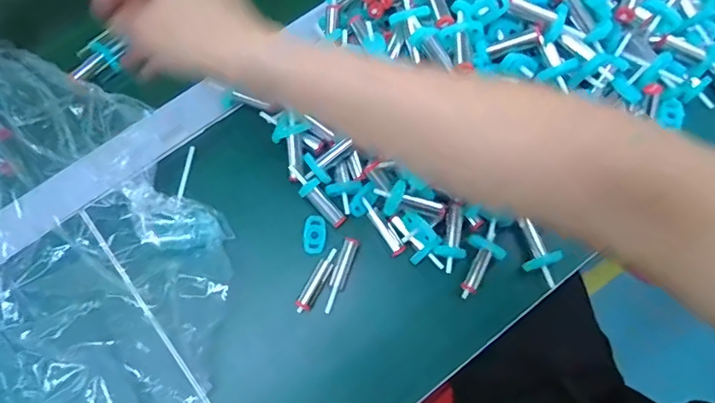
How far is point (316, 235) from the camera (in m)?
0.413
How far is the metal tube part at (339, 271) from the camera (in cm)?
40.2
